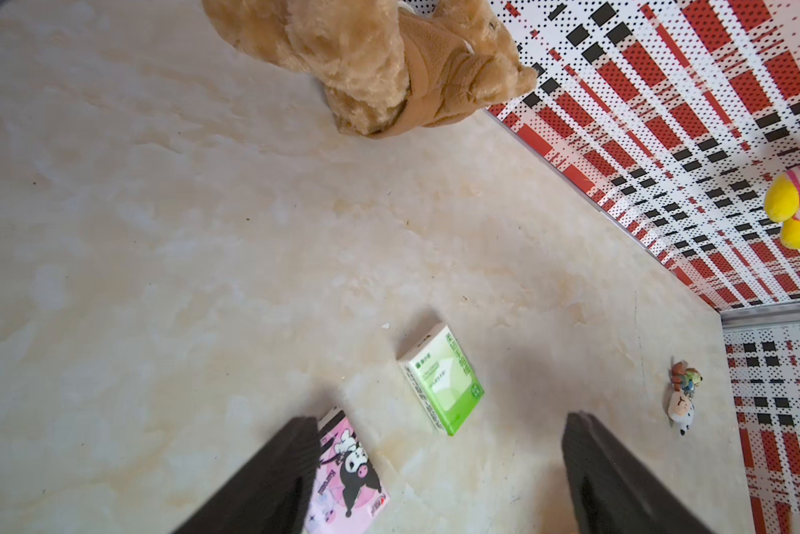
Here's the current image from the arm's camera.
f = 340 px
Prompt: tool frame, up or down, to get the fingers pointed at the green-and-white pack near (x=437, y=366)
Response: down

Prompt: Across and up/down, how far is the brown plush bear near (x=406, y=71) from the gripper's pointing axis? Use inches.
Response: left 1.0 in, up 3.0 in

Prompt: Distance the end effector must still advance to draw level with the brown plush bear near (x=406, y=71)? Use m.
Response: 0.239 m

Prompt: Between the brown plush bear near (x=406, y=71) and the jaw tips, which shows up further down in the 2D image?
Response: the jaw tips

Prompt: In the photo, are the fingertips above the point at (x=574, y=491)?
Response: yes

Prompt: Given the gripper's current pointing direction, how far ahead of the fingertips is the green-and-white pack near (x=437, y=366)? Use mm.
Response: 159 mm

